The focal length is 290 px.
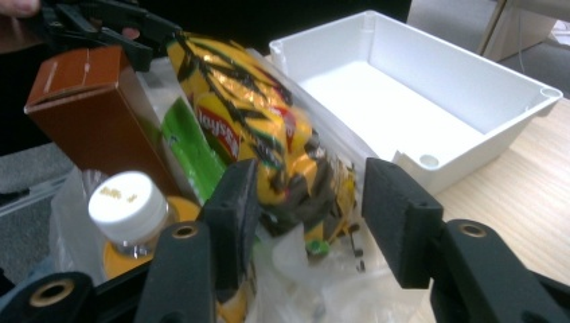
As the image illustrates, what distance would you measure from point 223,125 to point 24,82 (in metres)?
1.33

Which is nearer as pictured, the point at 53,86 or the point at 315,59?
the point at 53,86

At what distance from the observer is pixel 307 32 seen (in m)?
0.43

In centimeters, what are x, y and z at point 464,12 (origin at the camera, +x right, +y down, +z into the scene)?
(125.0, -103.3, 201.2)

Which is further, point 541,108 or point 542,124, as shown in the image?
point 542,124

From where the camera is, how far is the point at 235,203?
72 mm

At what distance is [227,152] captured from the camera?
20.2cm

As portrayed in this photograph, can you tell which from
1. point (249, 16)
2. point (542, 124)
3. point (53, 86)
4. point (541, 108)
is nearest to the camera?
point (53, 86)

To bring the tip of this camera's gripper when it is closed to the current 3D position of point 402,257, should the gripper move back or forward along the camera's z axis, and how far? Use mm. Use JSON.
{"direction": "back", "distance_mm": 38}

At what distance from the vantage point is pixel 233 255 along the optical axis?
7.2 cm

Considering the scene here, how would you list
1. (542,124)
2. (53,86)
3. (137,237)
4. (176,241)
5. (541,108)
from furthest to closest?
(542,124), (541,108), (53,86), (137,237), (176,241)

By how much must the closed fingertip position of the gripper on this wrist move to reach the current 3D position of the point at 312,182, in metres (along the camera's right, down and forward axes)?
(0.008, 0.006, 0.062)

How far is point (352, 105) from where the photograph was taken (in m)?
0.43

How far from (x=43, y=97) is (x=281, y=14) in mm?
1226

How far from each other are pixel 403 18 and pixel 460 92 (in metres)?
1.24

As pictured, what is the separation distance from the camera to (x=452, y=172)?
285 millimetres

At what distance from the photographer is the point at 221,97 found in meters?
0.18

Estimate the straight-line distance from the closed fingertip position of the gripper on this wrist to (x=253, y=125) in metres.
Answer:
0.06

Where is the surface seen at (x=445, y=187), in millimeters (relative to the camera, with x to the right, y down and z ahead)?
(172, 28, 311)

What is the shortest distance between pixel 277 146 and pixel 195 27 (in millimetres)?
1174

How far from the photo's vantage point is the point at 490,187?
315 millimetres

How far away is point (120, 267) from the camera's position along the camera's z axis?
142 mm

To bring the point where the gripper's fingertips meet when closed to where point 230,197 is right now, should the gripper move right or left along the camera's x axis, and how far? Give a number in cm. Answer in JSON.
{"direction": "left", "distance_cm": 2.3}

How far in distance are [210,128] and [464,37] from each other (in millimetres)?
2103

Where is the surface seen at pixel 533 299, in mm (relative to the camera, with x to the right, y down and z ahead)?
(41, 23, 48)

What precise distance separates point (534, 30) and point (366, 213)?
2.08 m

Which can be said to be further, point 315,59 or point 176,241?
point 315,59
